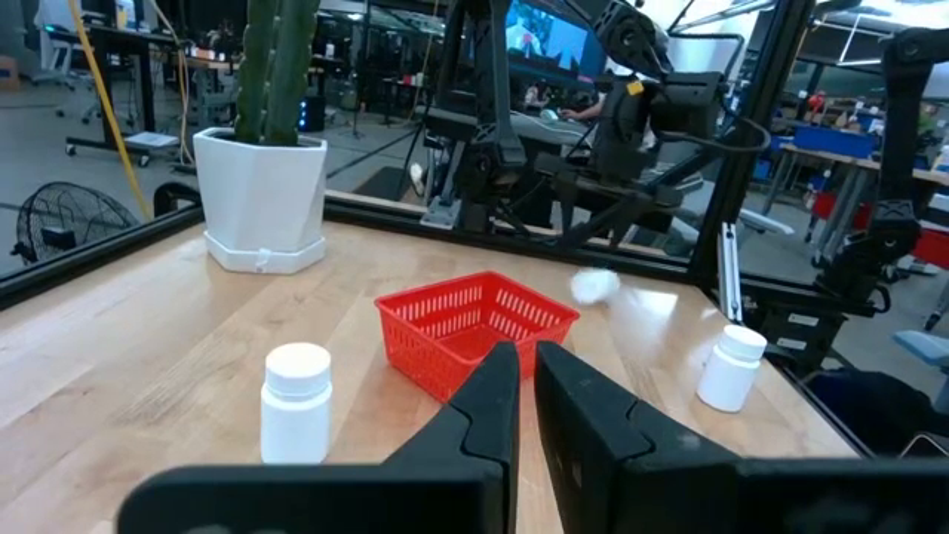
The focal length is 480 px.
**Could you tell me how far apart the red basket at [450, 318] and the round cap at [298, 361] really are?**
205 mm

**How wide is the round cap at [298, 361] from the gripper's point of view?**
34 mm

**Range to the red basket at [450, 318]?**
468 mm

